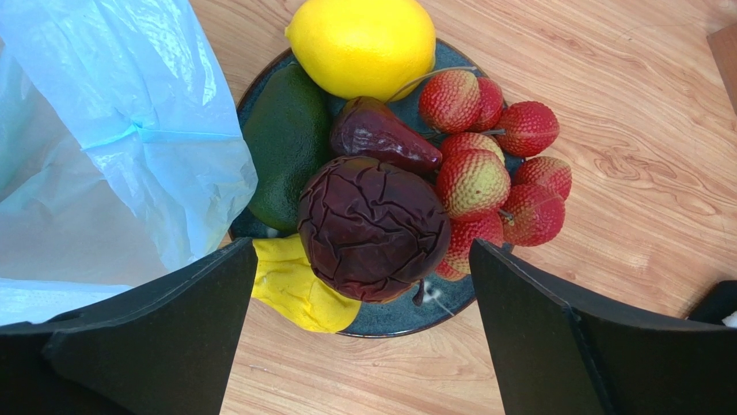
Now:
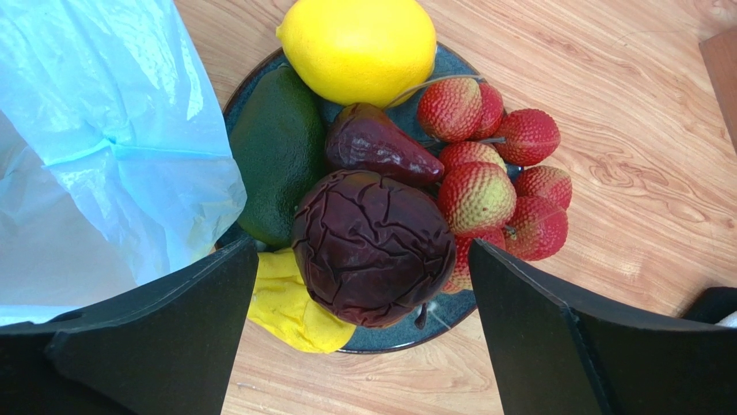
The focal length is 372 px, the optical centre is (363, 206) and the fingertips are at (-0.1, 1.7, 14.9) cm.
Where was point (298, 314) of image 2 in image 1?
[304, 294]
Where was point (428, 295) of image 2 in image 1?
[423, 271]
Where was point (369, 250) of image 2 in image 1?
[366, 226]
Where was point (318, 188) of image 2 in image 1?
[321, 172]
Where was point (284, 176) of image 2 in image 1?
[291, 165]
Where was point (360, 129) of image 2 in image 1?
[361, 120]
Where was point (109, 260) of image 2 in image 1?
[137, 240]
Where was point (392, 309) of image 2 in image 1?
[389, 284]
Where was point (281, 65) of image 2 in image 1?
[290, 63]
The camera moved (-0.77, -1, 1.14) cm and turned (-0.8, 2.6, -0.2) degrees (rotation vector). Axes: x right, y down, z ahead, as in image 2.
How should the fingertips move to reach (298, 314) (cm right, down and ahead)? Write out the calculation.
Same point in image 1: (304, 294)
Lens distortion: small
Corrected for the turn = (304, 294) rotated by (0.8, -2.6, 0.2) degrees = (286, 289)
Parallax in y = 289 − 314 = -25 px
Pixels from centre = 289 − 206 = 83 px
Depth = (focal length × move down − pixels from centre × move ahead) / parallax = (372 × (-1) − 83 × 1.14) / (-25) = (-372 − 94.62) / (-25) = -466.62 / (-25) = 18.7 cm
Right of the camera = (x − centre x) × depth / focal length = (298 − 363) × 18.7 / 372 = -3.3 cm
Down from the camera = (y − centre y) × depth / focal length = (314 − 206) × 18.7 / 372 = 5.4 cm
From the fingertips = (right, down, depth) − fingertips = (-3.3, 5.4, 18.7) − (-0.1, 1.7, 14.9) = (-3.2, 3.7, 3.8) cm
Is that point where the fingertips would close? no
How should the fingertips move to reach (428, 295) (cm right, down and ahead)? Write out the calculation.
Same point in image 1: (423, 271)
Lens distortion: small
Corrected for the turn = (423, 271) rotated by (0.8, -2.6, 0.2) degrees = (405, 265)
Parallax in y = 265 − 295 = -30 px
Pixels from centre = 265 − 206 = 59 px
Depth = (focal length × move down − pixels from centre × move ahead) / parallax = (372 × (-1) − 59 × 1.14) / (-30) = (-372 − 67.26) / (-30) = -439.26 / (-30) = 14.6 cm
Right of the camera = (x − centre x) × depth / focal length = (428 − 363) × 14.6 / 372 = 2.6 cm
Down from the camera = (y − centre y) × depth / focal length = (295 − 206) × 14.6 / 372 = 3.5 cm
From the fingertips = (right, down, depth) − fingertips = (2.6, 3.5, 14.6) − (-0.1, 1.7, 14.9) = (2.7, 1.8, -0.3) cm
Is that point where the fingertips would close? maybe
